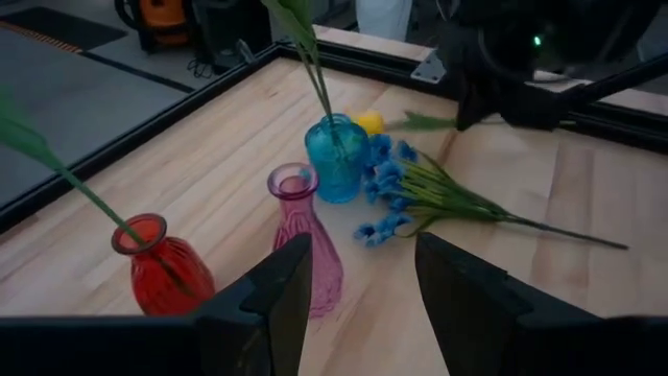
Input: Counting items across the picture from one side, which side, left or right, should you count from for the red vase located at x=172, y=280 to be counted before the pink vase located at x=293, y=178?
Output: left
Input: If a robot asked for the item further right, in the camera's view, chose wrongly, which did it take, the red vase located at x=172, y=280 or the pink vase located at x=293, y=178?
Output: the red vase
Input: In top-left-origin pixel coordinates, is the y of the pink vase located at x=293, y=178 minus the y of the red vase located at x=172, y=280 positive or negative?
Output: negative
